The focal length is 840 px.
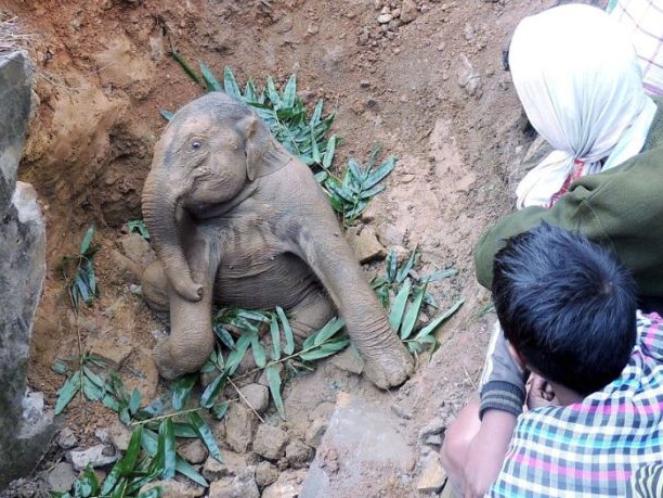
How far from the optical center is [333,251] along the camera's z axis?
470cm

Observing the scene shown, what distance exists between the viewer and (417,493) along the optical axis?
354cm

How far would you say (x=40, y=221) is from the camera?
153 inches

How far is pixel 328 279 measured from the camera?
469 centimetres

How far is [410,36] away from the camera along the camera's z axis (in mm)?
5644

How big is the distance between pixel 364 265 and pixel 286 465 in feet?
4.38

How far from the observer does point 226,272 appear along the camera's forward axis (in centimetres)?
504

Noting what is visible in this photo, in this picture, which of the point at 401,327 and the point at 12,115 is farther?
the point at 401,327

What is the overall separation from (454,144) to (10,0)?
2.66 meters

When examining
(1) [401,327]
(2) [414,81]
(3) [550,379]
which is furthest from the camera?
(2) [414,81]

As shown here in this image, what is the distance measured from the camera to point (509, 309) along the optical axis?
6.95ft

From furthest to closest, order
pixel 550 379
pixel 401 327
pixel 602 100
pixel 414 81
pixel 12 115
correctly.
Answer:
pixel 414 81
pixel 401 327
pixel 12 115
pixel 602 100
pixel 550 379

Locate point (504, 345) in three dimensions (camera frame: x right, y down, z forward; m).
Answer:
(0.55, 0.31, 2.69)

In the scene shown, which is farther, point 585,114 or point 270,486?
point 270,486

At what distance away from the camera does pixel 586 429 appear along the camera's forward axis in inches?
79.6

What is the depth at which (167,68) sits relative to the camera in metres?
5.70

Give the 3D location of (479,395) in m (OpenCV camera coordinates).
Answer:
(0.51, 0.50, 2.86)

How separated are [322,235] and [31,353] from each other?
170cm

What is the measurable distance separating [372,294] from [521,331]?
2.55 meters

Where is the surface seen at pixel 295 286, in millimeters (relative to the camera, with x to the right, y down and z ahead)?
(-220, 230, 5080)

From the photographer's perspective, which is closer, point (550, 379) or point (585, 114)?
point (550, 379)

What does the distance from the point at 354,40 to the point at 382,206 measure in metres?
1.32

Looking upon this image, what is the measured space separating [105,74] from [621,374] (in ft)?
13.2
